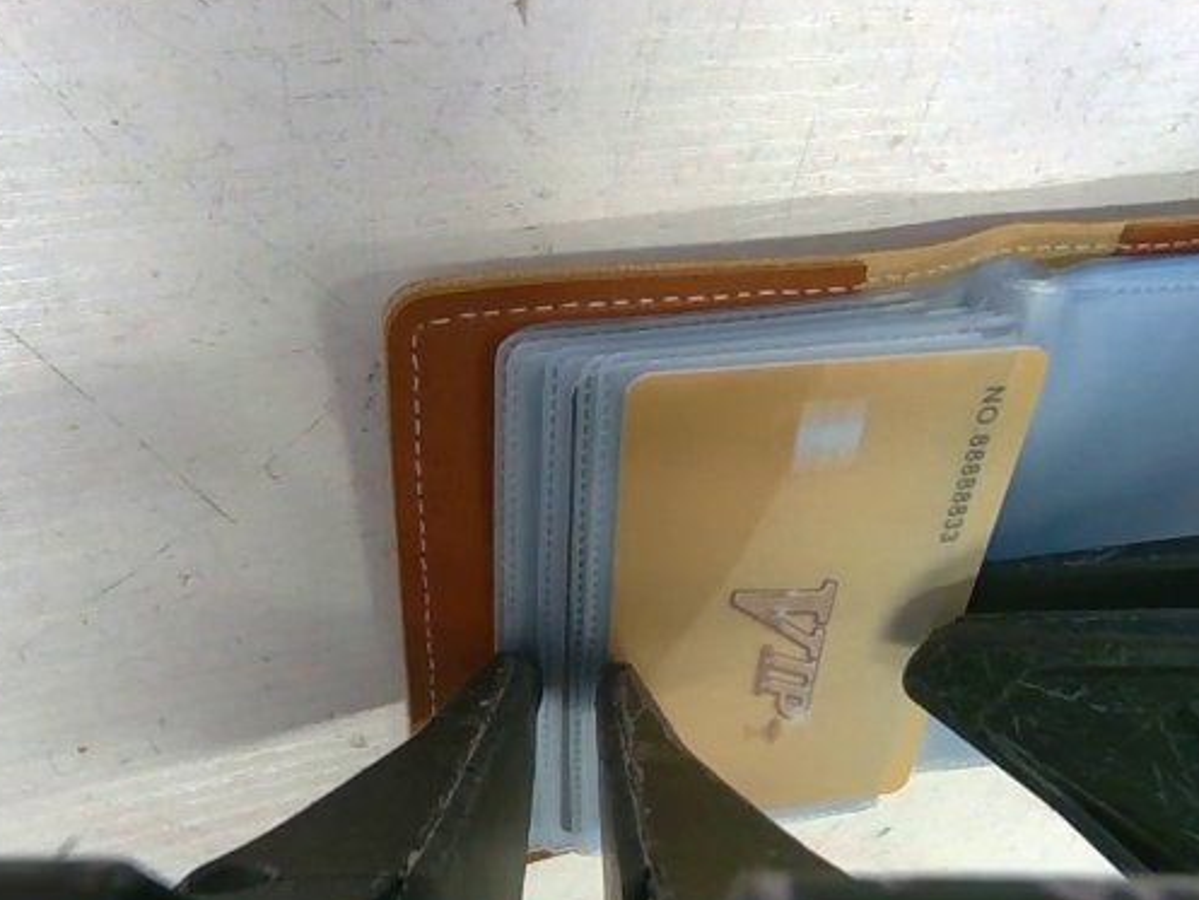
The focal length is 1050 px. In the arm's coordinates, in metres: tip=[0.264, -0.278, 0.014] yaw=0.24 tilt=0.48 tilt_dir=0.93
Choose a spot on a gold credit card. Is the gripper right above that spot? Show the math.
Gold credit card: pixel (797, 570)
Going straight down, the gripper lands at: (559, 679)
Offset right in the image ≈ 0.032 m
Offset up in the image ≈ 0.016 m
Image right, in the arm's axes = (cos(yaw), sin(yaw)) = (cos(0.24), sin(0.24)) = (0.971, 0.238)
Image up, in the arm's axes = (-sin(yaw), cos(yaw)) = (-0.238, 0.971)
Move = offset right * image right + offset up * image up = 0.032 * (0.971, 0.238) + 0.016 * (-0.238, 0.971) = (0.027, 0.023) m
Target = tip + move = (0.264, -0.278) + (0.027, 0.023) = (0.291, -0.255) m
Length of the move = sqrt(0.027^2 + 0.023^2) = 0.035 m
Lined up (within 0.02 m)? 0.035 >= 0.02, so no
